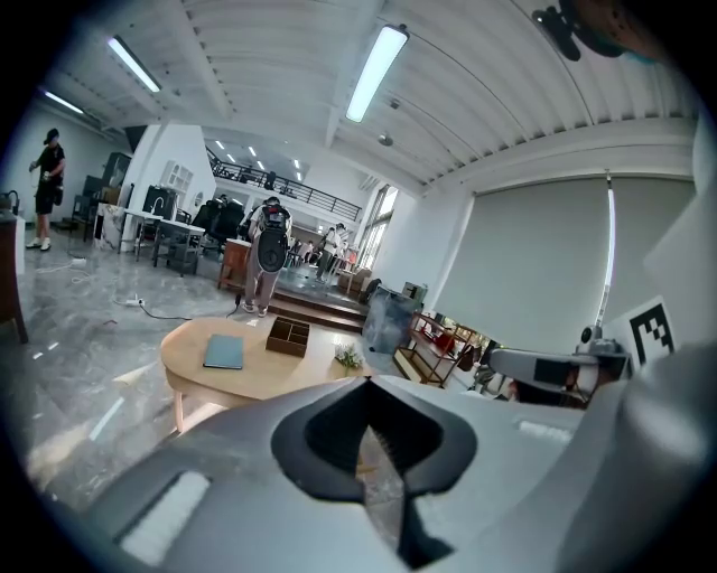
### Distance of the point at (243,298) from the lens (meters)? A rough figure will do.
about 1.93 m

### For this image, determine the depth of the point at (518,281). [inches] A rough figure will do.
about 50 in

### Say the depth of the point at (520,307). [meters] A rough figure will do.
about 1.20 m

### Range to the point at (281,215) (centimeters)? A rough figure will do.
about 163 cm

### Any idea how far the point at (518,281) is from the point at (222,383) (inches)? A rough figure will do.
about 84 in

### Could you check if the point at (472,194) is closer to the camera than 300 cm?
yep

